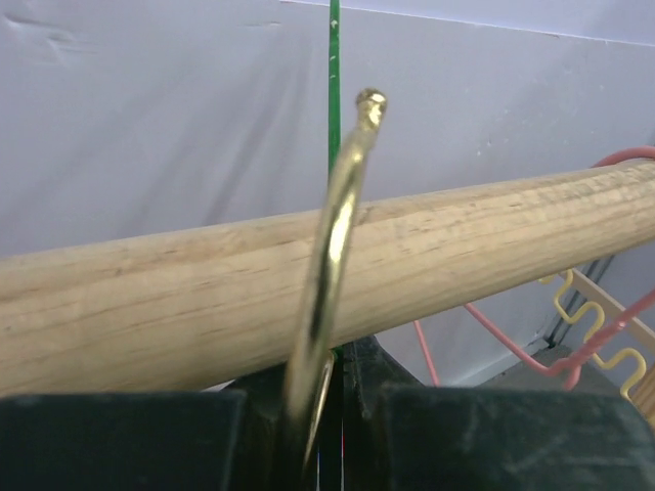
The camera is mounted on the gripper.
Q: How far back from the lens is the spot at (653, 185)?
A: Roughly 0.134 m.
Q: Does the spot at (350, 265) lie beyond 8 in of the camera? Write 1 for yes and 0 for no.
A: 0
